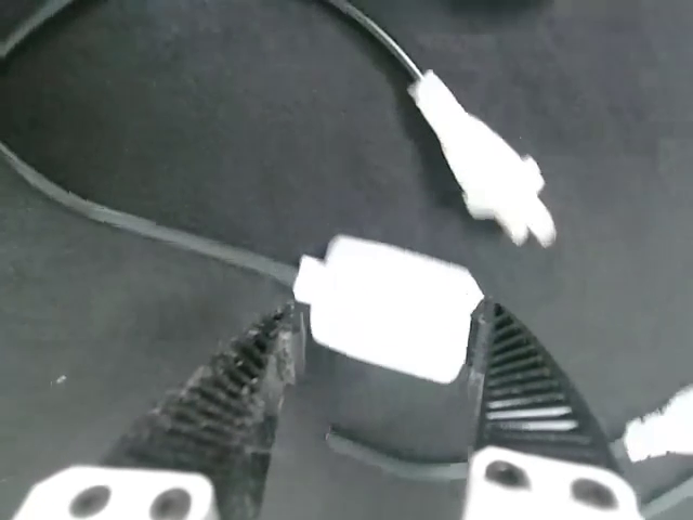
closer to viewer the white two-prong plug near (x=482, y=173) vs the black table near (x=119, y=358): The white two-prong plug
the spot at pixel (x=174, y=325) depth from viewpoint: 16.6 cm
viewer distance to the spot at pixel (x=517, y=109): 14.6 cm
